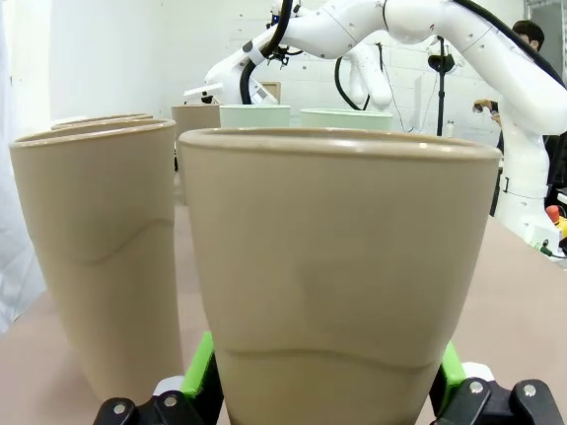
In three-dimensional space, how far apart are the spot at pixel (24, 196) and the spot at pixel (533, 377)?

Around 32.8 centimetres, point to point.

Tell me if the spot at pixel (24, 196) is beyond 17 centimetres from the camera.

no

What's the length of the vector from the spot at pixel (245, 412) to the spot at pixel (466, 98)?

roughly 339.5 centimetres

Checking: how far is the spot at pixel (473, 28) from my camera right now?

Looks like 53.2 centimetres.

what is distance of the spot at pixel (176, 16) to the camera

Its depth is about 295.1 centimetres.

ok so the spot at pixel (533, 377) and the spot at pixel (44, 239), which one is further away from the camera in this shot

The spot at pixel (533, 377) is further.

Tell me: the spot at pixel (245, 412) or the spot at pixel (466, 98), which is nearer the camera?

The closer one is the spot at pixel (245, 412).

